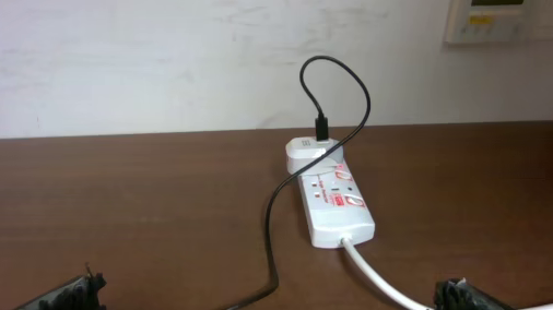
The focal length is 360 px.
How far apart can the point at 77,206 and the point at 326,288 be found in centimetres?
31.8

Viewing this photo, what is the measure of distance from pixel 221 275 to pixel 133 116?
0.381 m

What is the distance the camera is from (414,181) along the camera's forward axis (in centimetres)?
47.0

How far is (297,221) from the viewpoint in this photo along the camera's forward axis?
1.318 ft

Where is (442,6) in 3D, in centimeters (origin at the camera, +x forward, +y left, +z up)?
(54.7, -25.1, 22.6)

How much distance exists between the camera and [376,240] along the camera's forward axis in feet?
1.204

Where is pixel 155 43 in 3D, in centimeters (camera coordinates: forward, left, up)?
(55.2, 18.8, 17.4)

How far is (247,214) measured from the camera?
16.24 inches

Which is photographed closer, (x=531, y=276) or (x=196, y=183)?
(x=531, y=276)

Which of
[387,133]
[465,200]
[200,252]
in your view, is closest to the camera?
[200,252]

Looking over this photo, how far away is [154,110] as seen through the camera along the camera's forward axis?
0.603 meters

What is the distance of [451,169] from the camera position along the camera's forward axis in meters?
0.496

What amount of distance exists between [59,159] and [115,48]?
19.3 centimetres

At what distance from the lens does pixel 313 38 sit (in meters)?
0.563

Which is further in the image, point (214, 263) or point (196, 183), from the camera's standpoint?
point (196, 183)

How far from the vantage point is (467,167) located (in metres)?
0.502

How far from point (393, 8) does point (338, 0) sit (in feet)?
0.284

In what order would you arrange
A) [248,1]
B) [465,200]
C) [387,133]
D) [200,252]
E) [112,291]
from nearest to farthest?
[112,291]
[200,252]
[465,200]
[248,1]
[387,133]

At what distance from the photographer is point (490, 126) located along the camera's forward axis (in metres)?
0.633

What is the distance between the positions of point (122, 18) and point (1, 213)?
1.039 feet

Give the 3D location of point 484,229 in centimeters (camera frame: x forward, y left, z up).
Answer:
(38.2, -22.5, -8.1)

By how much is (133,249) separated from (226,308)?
0.128m

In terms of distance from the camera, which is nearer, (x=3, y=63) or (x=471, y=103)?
(x=3, y=63)
